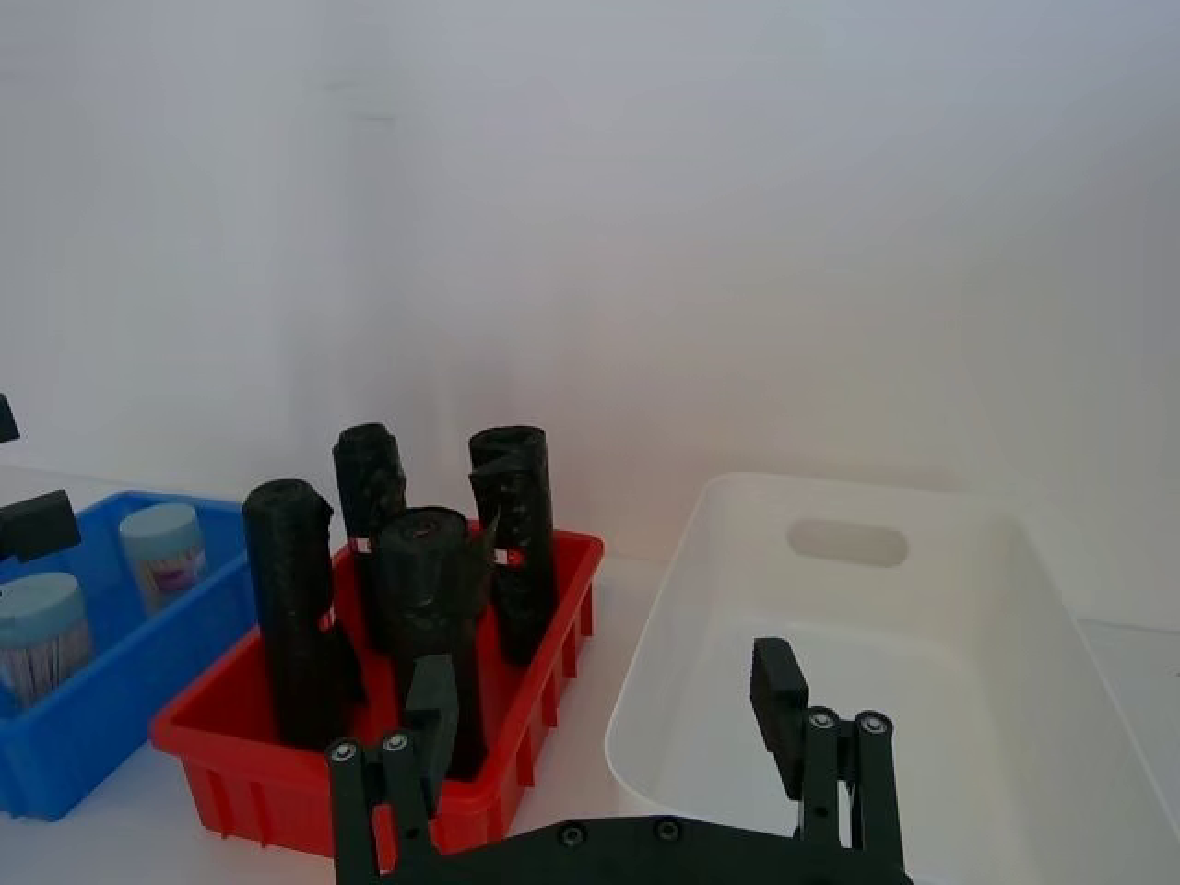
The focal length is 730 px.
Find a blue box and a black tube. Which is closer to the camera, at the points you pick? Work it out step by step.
Blue box: pixel (76, 736), depth ≈ 37.9 cm
Black tube: pixel (509, 456), depth ≈ 42.8 cm
Comparison: 37.9 < 42.8
Closer: blue box
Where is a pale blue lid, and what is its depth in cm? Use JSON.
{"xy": [43, 607], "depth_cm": 42.5}
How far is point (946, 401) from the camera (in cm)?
51.0
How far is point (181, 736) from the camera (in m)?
0.34
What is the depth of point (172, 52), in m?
0.57
